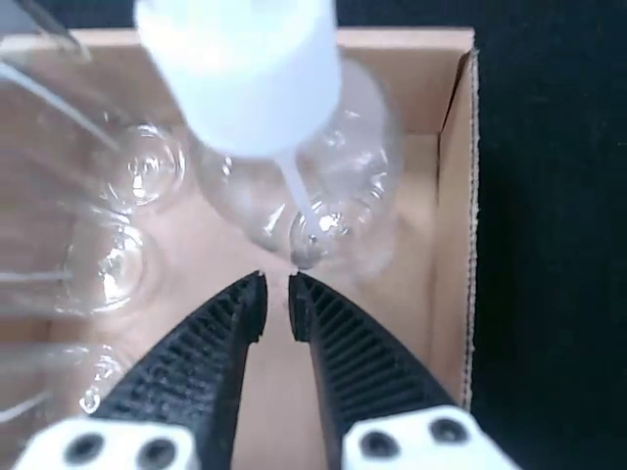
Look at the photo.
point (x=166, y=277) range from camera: 8.1 in.
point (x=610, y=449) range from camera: 6.3 in.
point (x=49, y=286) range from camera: 8.2 in.
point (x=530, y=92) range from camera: 7.7 in.
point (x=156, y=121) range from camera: 8.8 in.
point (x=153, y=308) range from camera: 8.0 in.
